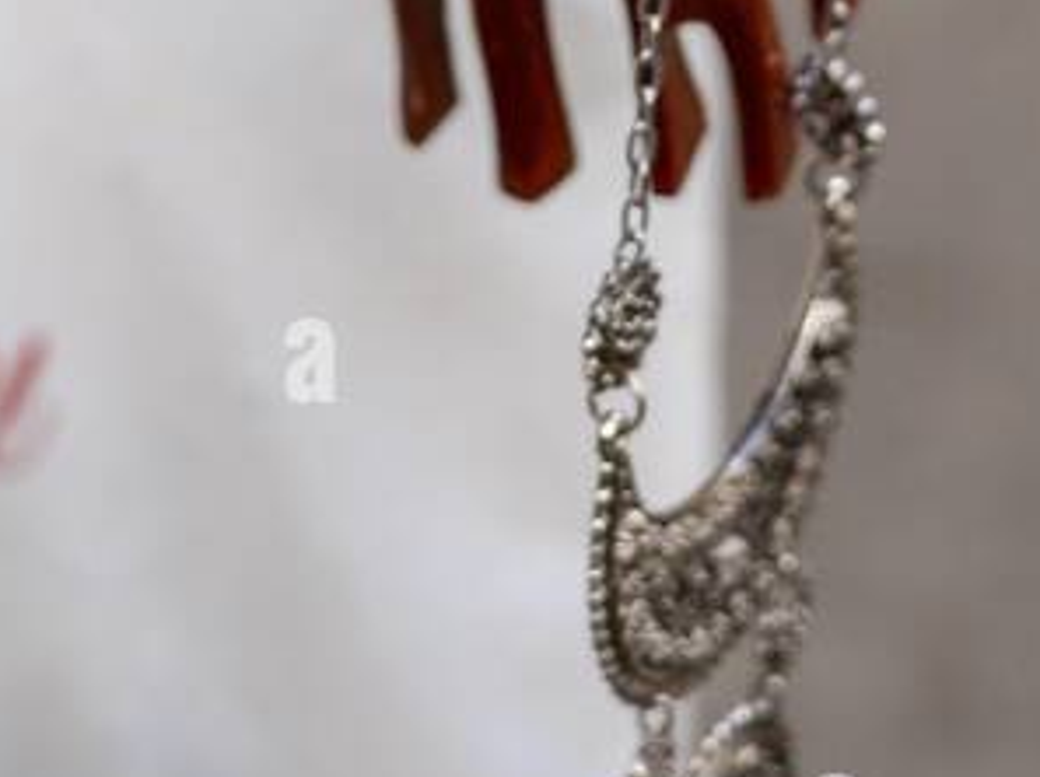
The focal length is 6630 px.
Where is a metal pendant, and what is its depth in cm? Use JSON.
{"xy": [719, 519], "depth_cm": 90.0}
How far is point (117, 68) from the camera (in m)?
0.992
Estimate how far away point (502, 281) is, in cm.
100.1
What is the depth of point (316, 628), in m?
1.011
